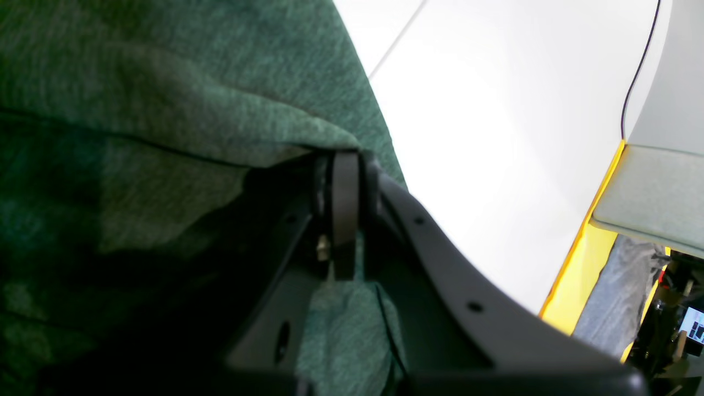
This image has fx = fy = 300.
(1) Determine whether the surface at (x=511, y=152) or the surface at (x=533, y=243) is closer to the camera.
Solution: surface at (x=511, y=152)
(2) Checking: how far is the surface at (x=433, y=152) from my camera right now (centimetres)?
Solution: 16.5
(3) Work out how far the surface at (x=410, y=96) is from the surface at (x=533, y=243). Use centimetres.
Solution: 22.8
(4) Nearer to camera: the surface at (x=142, y=236), or the surface at (x=514, y=244)?
Solution: surface at (x=142, y=236)
(5) Would the surface at (x=638, y=70) be farther from the viewpoint than the surface at (x=410, y=96)?
Solution: yes
